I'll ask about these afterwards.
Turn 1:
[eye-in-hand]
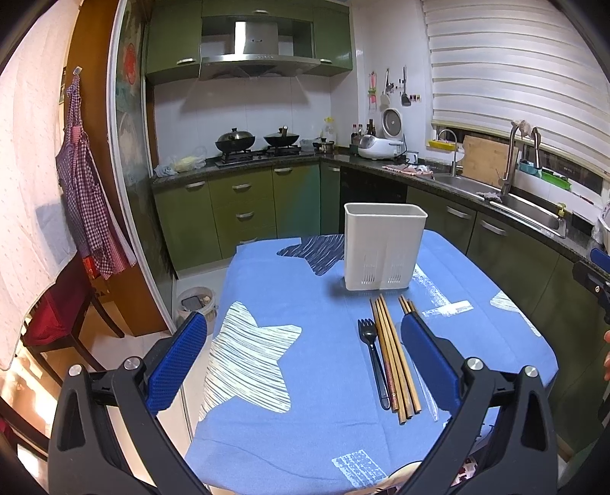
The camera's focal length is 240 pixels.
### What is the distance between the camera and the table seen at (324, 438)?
8.0 in

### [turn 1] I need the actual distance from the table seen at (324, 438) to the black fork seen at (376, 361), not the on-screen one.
5.3 in

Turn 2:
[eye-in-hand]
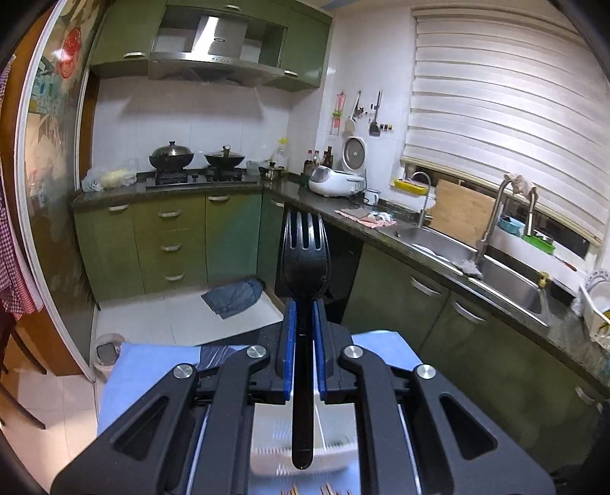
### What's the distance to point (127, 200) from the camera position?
40.8 in

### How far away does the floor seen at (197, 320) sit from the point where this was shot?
53.6 in

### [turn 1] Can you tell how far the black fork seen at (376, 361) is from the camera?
11.7 in

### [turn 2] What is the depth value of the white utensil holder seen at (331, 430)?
10.8 in

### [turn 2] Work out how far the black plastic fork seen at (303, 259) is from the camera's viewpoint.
4.8 in

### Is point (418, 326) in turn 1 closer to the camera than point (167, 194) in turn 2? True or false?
true

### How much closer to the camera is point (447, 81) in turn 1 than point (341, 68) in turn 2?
15.0 in

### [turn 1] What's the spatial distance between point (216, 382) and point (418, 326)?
11.5 in

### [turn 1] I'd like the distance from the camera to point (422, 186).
38.4 in

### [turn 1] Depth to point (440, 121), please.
50.9 in

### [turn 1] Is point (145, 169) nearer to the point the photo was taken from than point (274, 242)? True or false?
false

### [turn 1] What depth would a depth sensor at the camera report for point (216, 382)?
10.8 in

